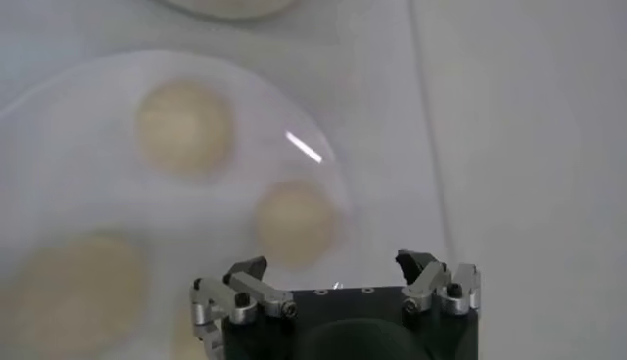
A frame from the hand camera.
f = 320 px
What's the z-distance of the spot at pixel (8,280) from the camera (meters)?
about 0.221 m

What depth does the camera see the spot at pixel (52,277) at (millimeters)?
about 235 mm

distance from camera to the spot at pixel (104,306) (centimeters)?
about 24.9 cm

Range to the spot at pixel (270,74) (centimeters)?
about 37.4 cm

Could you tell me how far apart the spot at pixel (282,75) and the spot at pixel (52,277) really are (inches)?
about 11.5 in

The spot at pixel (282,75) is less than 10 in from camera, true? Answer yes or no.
no

